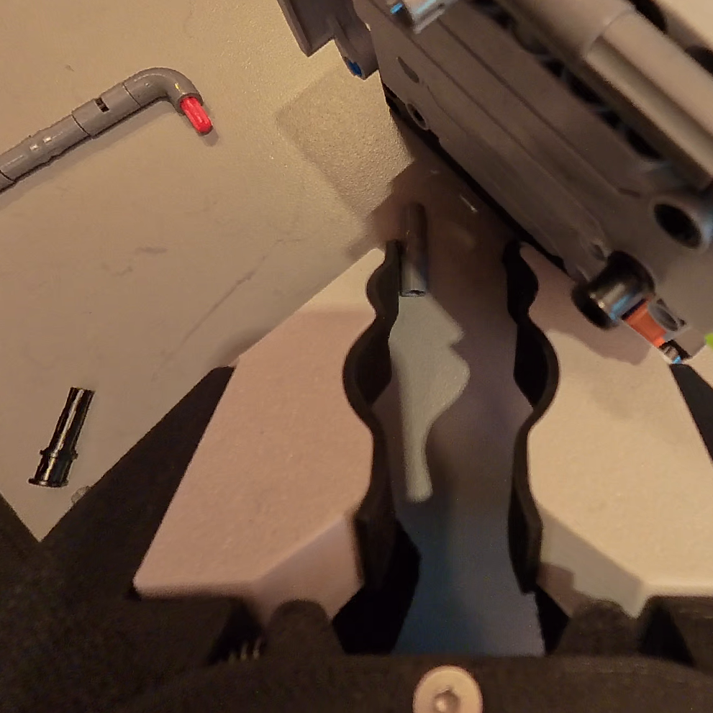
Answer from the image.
nearer item, pixel (465, 647) vs pixel (161, 238) = pixel (465, 647)
which farther pixel (389, 209) or pixel (193, 413) = pixel (389, 209)
closer one (pixel (11, 578), pixel (233, 427)) = pixel (233, 427)
camera-to-pixel (341, 92) distance (millimeters) = 166
distance between pixel (465, 647) and pixel (161, 238) (millimeters) = 130
distance pixel (11, 578) to pixel (233, 427) (millimeters) = 93
